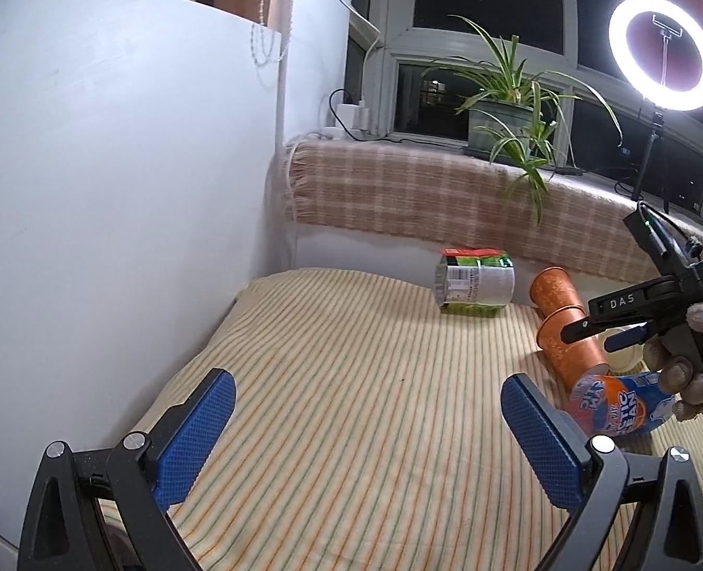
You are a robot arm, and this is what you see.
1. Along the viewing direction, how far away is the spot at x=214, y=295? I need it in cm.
Approx. 42.9 centimetres
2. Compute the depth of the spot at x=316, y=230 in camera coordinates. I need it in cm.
Approx. 54.6 centimetres
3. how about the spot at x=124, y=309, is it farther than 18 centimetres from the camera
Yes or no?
Yes
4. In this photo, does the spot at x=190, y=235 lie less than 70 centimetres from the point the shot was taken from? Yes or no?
Yes
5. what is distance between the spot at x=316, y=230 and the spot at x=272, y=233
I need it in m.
Approx. 0.078 metres
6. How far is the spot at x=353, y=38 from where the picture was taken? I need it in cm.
Approx. 79.5 centimetres
